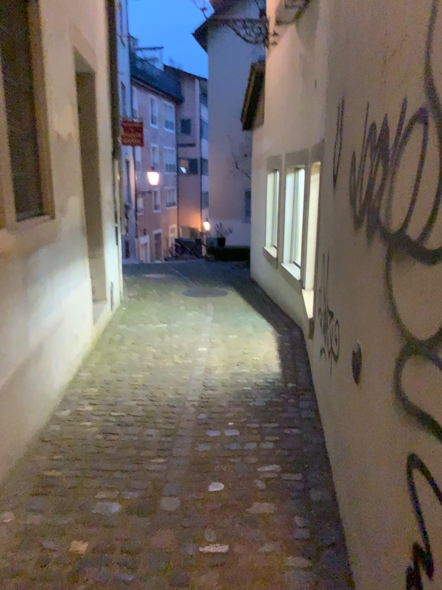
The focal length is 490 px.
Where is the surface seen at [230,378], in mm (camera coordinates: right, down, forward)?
(70, 605, 3557)

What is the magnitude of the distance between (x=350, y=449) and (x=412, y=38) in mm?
1302

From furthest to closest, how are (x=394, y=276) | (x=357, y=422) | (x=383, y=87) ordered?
(x=357, y=422)
(x=383, y=87)
(x=394, y=276)

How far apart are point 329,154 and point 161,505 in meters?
2.03

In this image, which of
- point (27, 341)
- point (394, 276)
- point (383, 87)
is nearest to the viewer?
point (394, 276)

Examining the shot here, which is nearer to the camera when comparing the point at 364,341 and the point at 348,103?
the point at 364,341

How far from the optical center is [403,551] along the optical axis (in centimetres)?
103

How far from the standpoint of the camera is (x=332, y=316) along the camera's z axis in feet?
7.94

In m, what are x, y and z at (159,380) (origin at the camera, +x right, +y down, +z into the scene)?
(-0.45, 0.62, 3.53)

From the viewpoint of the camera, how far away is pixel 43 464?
7.69ft

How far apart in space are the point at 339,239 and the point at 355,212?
0.45 m

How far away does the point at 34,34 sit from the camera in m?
2.71

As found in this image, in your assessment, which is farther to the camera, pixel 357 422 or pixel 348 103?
pixel 348 103

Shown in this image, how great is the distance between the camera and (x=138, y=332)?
4.77 meters

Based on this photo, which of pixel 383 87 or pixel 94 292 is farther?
pixel 94 292

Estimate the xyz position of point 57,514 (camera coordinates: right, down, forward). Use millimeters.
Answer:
(-652, 876, 1962)

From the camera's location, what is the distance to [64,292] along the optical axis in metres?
3.36

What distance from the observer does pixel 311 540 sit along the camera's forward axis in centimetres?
180

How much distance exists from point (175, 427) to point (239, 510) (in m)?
0.87

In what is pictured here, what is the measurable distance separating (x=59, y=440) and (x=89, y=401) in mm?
531

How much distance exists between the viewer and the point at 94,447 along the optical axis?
2.52 metres

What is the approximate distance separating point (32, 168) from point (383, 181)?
2.03 metres

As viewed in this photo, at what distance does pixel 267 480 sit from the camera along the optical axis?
7.22 feet
